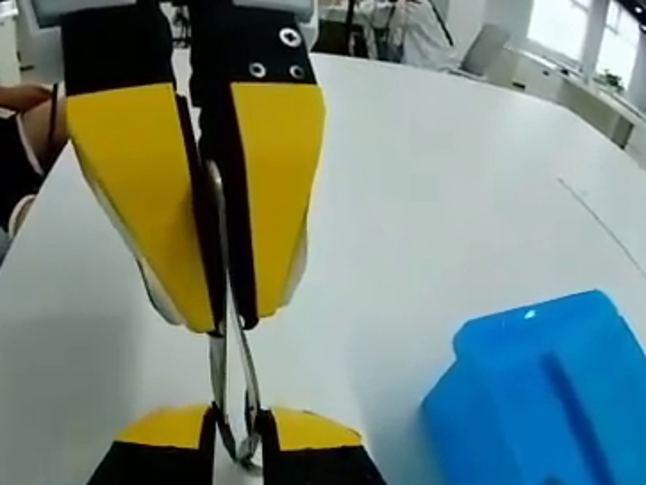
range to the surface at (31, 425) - 108 millimetres.
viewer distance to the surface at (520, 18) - 3364 millimetres.
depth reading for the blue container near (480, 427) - 118 millimetres.
